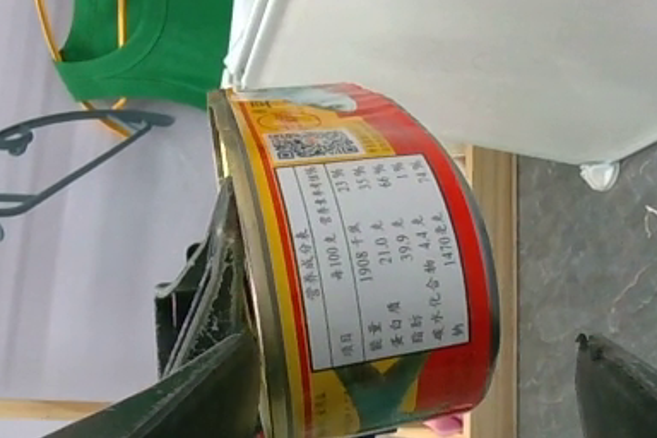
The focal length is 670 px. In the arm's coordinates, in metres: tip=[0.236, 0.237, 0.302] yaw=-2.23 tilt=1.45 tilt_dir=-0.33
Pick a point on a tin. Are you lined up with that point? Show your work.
Tin: pixel (373, 310)
Spot straight below the gripper: right of the picture
Error right in the picture ~ 0.031 m, ignoring height (the point only appears left of the landing spot because of the viewpoint)
Error up in the picture ~ 0.000 m
Picture right, in the arm's axes = (cos(yaw), sin(yaw)) = (cos(-2.23), sin(-2.23)) = (-0.612, -0.790)
Picture up, in the arm's axes = (-sin(yaw), cos(yaw)) = (0.790, -0.612)
Move = error right * picture right + error up * picture up = 0.031 * (-0.612, -0.790) + 0.000 * (0.790, -0.612) = (-0.019, -0.024) m
Goal = tip + move = (0.236, 0.237) + (-0.019, -0.024) = (0.217, 0.213) m
Length of the move = sqrt((-0.019)**2 + (-0.024)**2) = 0.031 m
Lined up (within 0.02 m)? 0.031 >= 0.02, so no
